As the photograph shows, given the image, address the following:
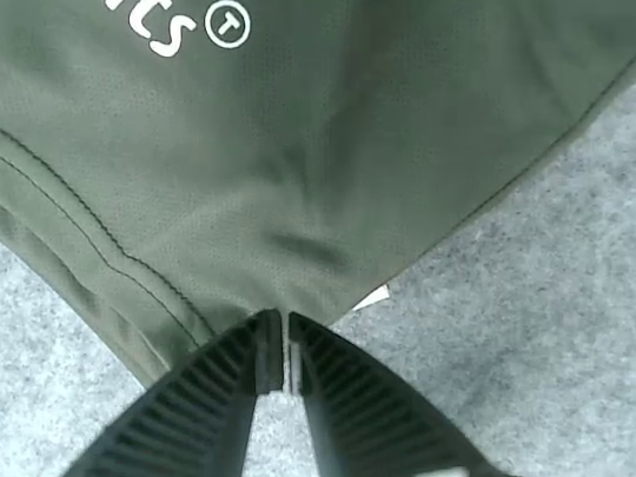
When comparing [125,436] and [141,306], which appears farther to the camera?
[141,306]

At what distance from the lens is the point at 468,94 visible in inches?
6.14

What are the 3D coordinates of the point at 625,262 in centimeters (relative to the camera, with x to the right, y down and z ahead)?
(10.1, 0.8, 17.7)

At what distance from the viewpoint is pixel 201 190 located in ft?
0.542

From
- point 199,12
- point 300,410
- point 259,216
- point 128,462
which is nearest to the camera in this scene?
point 128,462

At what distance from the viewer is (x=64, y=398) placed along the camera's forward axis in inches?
7.68

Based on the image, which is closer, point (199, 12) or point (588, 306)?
point (199, 12)

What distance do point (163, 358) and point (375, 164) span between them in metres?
0.094

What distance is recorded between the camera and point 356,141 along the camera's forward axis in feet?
0.523

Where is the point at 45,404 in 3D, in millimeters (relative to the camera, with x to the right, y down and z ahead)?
(-101, 61, 196)

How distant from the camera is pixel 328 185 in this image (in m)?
0.163

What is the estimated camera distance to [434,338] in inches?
7.34

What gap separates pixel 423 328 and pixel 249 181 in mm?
78

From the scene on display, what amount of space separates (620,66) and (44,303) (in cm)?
19.5

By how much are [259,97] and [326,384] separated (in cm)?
8.8

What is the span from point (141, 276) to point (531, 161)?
5.02 inches

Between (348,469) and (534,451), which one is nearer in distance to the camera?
(348,469)

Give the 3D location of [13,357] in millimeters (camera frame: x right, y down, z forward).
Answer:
(-108, 42, 189)

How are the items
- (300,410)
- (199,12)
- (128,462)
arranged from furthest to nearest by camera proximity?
(300,410), (199,12), (128,462)

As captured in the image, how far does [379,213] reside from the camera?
6.61 inches

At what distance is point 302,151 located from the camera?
0.159 metres

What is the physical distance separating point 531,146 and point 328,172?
6.2cm

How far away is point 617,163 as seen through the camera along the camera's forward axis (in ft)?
0.540
